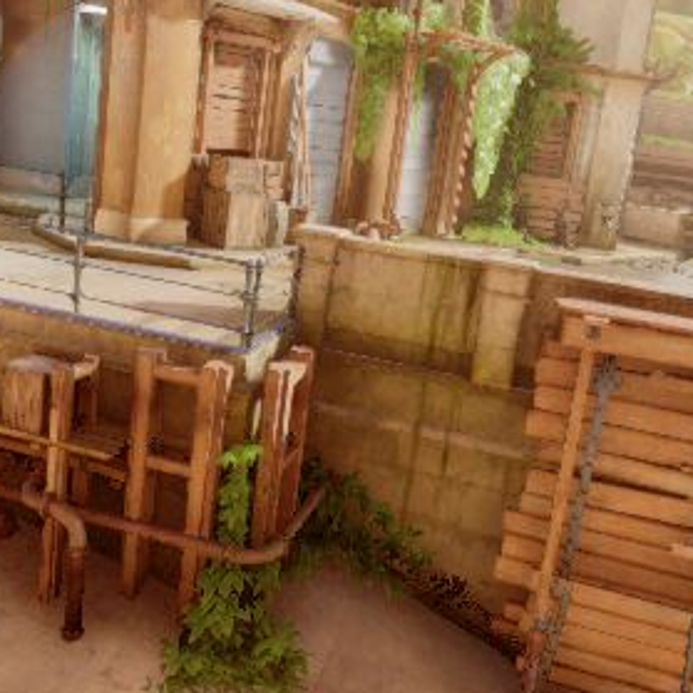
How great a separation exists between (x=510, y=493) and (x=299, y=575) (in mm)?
2709

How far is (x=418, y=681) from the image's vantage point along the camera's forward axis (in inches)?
361

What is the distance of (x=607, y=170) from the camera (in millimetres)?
19952

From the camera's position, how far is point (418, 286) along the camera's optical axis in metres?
9.61

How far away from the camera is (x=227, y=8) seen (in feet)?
43.2

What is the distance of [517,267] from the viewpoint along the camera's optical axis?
9.06 meters

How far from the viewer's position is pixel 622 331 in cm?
840

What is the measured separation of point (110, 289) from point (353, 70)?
25.7ft

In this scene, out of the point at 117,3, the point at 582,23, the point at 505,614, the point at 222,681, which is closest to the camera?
the point at 222,681

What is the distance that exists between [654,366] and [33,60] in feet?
45.9

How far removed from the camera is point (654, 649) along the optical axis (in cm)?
929

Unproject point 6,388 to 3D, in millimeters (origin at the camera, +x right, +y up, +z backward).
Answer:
(-3516, -399, -8388)

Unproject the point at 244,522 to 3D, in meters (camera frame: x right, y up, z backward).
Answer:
(-1.04, -1.78, -8.46)

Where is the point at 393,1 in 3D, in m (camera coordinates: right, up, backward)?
(0.95, 6.90, -15.21)

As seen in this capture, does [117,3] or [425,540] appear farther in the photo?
[117,3]

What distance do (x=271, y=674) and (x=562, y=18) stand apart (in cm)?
1679

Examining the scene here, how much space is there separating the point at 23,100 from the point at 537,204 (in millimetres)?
12422

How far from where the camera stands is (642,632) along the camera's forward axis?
9279 millimetres

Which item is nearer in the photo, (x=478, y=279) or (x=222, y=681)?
(x=222, y=681)

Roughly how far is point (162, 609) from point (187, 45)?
8.50 meters

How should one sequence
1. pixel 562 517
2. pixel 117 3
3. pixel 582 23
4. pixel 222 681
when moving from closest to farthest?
pixel 222 681, pixel 562 517, pixel 117 3, pixel 582 23

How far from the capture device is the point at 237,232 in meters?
13.4

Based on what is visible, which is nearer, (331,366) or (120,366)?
(120,366)
